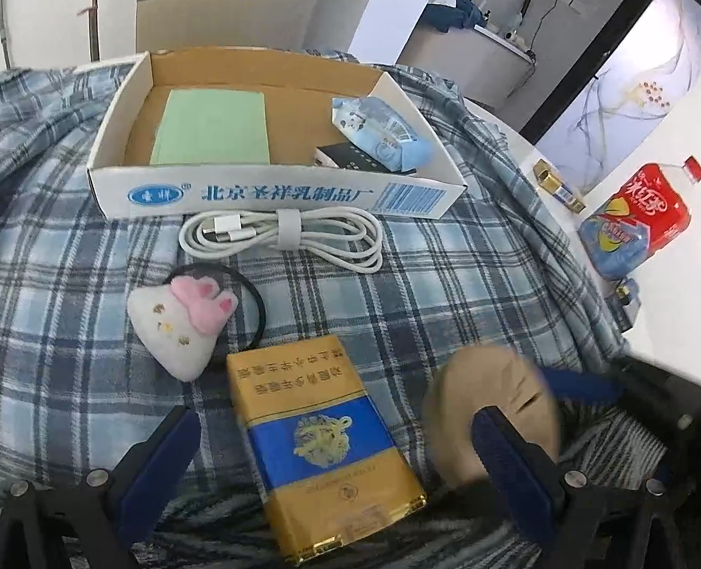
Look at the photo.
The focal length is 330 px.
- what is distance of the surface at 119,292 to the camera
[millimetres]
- 140 millimeters.
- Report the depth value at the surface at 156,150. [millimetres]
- 151 millimeters.
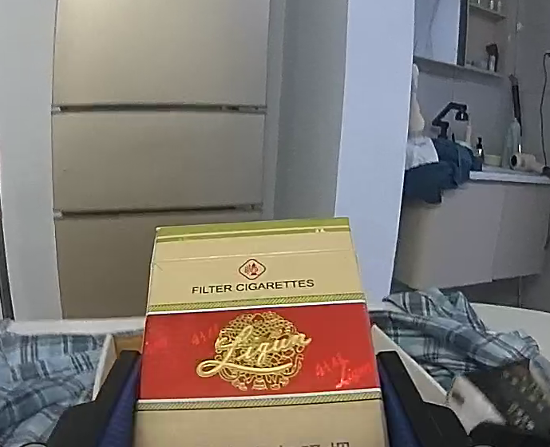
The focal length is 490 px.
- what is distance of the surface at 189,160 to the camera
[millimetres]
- 1172 millimeters.
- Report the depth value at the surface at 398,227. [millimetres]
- 1673 millimeters.
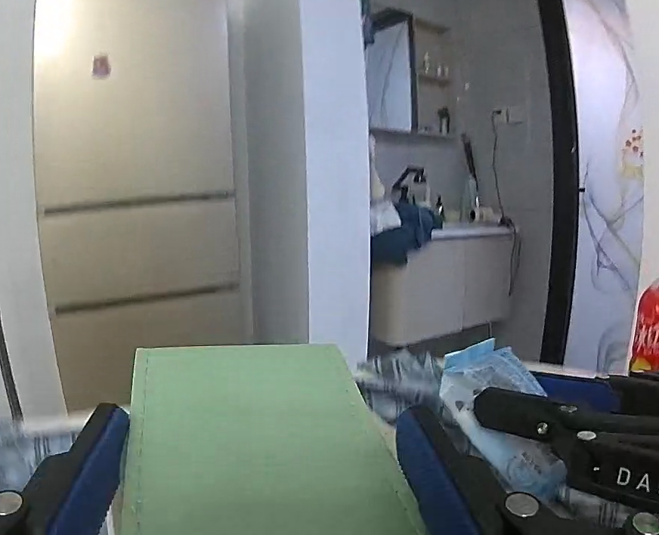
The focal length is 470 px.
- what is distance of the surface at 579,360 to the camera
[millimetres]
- 1961 millimeters.
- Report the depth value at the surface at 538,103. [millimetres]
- 1967 millimeters.
